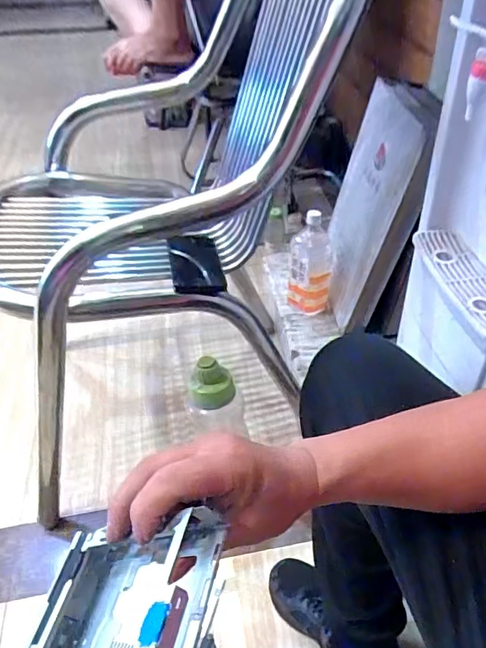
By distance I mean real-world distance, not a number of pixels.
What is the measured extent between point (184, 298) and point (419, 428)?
1.555 feet

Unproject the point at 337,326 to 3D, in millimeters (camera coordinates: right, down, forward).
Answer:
(233, 24, 1202)

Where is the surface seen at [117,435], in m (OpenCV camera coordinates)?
(-0.269, 0.260, 1.078)

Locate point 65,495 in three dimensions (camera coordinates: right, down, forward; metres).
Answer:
(-0.331, 0.333, 0.912)

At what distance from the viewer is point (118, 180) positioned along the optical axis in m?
1.09

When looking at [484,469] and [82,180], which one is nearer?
[484,469]

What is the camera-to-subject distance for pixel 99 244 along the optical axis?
652 mm

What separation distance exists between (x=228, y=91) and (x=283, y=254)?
16.58 inches

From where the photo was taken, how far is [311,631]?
2.041 ft

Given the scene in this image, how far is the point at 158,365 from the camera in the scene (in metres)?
1.25

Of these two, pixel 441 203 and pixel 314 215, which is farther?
pixel 314 215

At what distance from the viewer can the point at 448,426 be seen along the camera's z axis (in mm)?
363

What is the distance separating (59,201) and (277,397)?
21.99 inches

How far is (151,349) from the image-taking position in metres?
1.35

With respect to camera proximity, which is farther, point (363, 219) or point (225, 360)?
point (225, 360)

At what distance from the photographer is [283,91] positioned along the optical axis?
1.27 metres

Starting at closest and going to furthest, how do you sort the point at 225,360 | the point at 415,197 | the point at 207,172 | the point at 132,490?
the point at 132,490
the point at 415,197
the point at 225,360
the point at 207,172

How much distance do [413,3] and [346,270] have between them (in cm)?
78.8

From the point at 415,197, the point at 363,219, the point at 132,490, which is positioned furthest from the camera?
the point at 363,219

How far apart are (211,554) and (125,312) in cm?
52.7

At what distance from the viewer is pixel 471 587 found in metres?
0.36

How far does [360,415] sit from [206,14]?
1.30 m

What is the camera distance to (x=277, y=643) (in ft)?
2.17
